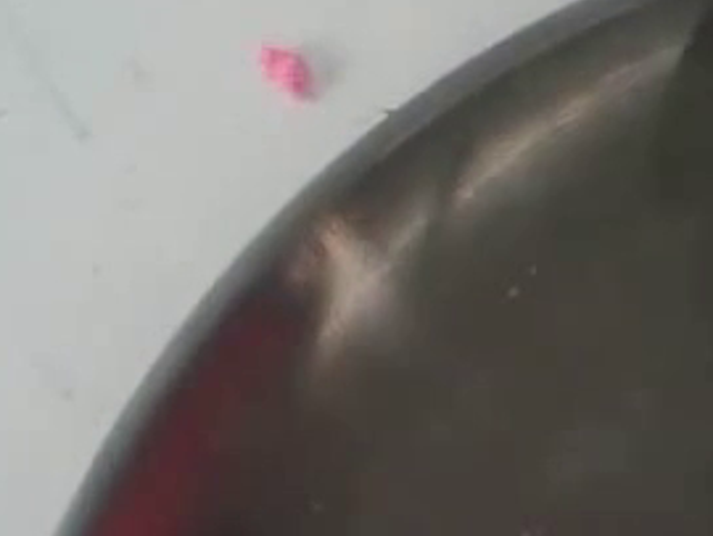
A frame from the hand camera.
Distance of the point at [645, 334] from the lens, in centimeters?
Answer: I'd estimate 17.2 centimeters.
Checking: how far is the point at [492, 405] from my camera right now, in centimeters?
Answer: Around 16.9 centimeters.
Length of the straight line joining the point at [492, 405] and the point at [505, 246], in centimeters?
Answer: About 2.1 centimeters, straight-line.
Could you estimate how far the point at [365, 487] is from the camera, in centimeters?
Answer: Approximately 16.5 centimeters.
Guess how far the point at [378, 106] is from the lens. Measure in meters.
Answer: 0.187 meters, roughly.
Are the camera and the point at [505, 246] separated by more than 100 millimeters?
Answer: yes
